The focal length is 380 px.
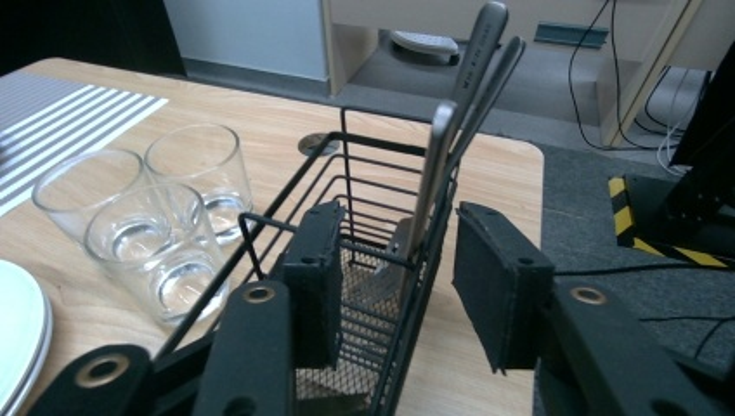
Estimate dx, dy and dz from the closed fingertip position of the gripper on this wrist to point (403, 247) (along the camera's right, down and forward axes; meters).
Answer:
(0.015, 0.019, 0.134)

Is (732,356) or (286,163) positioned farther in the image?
(732,356)

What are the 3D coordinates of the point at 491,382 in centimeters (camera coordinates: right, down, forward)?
(8.4, 11.6, 25.0)

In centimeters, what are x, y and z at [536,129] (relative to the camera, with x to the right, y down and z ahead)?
(68.3, -31.6, 150.6)

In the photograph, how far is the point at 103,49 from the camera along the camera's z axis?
1.501 metres

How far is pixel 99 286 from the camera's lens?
307mm

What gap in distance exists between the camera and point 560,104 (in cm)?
163.7

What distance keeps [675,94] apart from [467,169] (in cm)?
177.0

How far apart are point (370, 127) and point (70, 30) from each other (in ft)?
5.185

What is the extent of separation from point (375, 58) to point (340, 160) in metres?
1.725

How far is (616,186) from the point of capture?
1.253 meters

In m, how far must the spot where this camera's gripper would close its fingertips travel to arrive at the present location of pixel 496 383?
0.193

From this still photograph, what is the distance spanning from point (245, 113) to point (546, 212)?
101.9cm

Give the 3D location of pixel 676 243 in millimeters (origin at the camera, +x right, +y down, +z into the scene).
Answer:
(889, 102, 1068)

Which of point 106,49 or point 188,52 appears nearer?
point 106,49

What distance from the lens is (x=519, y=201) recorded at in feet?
1.220

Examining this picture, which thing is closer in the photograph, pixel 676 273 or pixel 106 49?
pixel 676 273

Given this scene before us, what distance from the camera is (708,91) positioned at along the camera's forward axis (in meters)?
0.956

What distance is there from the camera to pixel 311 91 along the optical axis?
1.718 m

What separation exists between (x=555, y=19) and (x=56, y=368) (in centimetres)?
145.9

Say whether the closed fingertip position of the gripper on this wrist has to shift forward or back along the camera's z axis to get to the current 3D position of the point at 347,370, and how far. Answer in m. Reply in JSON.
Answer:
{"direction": "forward", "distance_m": 0.141}

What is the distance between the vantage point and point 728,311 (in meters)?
0.953

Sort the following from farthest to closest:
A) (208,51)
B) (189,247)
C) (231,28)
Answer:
(208,51)
(231,28)
(189,247)

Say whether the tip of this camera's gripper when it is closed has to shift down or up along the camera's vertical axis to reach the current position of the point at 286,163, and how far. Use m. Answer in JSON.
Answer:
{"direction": "up", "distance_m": 0.056}

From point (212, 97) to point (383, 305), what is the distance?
0.417m

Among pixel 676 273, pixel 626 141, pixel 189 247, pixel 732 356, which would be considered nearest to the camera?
pixel 189 247

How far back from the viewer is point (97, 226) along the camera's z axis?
0.243 metres
